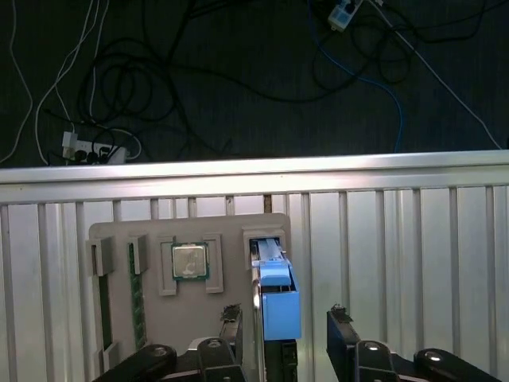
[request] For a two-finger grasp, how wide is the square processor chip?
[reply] Approximately 1.4 in
